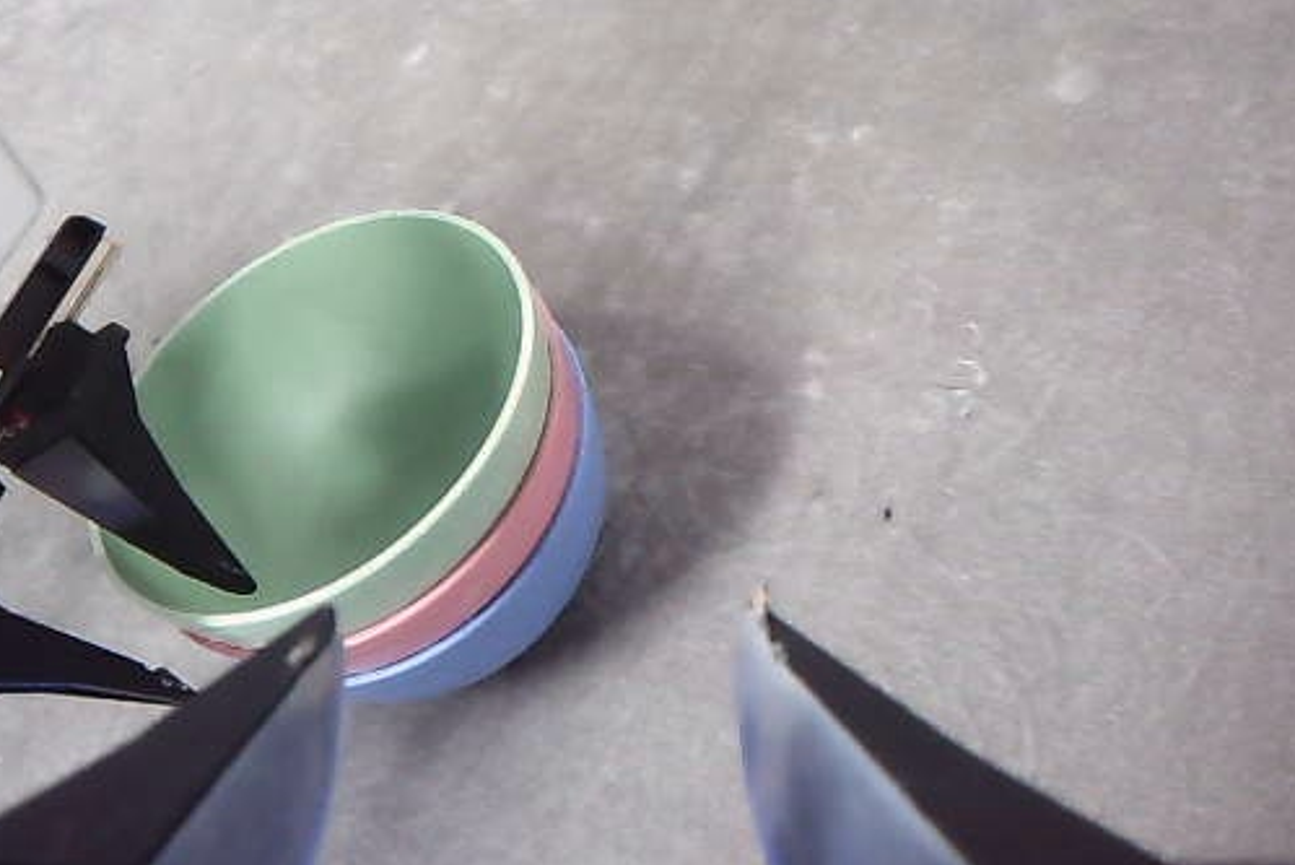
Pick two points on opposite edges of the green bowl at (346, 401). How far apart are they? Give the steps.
Physical size ≈ 14.1 cm
Edges: (156, 606), (508, 253)
Apparent size = √((508 - 156)² + (606 - 253)²) = 499 px
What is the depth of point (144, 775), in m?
0.090
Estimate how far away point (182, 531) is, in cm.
30.9
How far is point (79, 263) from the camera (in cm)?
30.8
